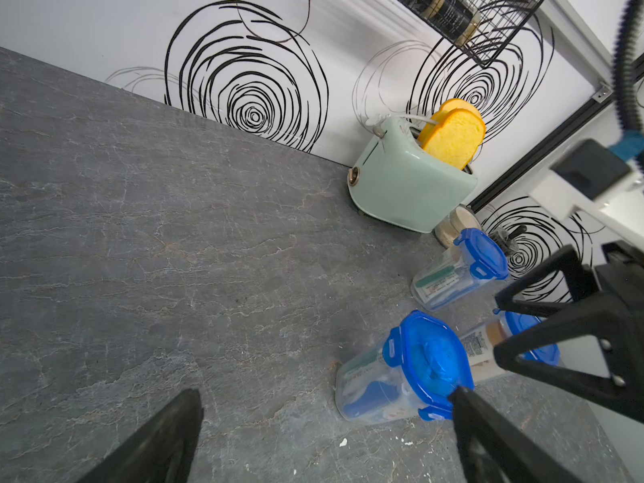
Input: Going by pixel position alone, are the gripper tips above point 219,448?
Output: Yes.
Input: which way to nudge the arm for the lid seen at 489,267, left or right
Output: Right.
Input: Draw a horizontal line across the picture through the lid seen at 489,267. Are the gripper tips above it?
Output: No.
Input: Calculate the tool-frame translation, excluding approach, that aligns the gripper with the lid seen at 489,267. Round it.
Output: 10 inches right, then 5 inches down.
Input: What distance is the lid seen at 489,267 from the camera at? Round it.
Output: About 16 inches.
